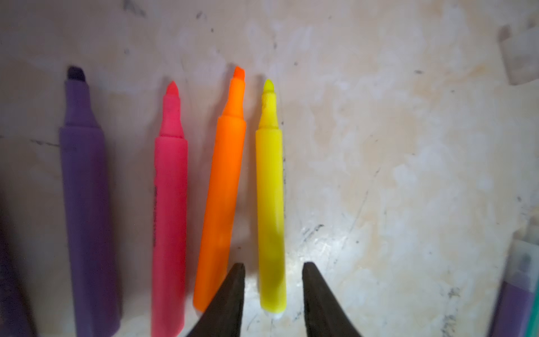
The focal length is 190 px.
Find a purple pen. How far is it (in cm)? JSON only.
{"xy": [96, 303], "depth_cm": 8.6}
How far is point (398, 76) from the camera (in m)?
0.131
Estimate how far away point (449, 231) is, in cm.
14.6
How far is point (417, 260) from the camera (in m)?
0.139
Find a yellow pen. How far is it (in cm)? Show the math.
Pixel: (270, 193)
Endpoints: (257, 197), (283, 196)
Size in the image = √((283 - 257)² + (197 - 196)²) = 26 px
Physical size ≈ 1.4 cm
Depth = focal length · physical size / size in the image = 190 · 1.4 / 26 = 10.2 cm
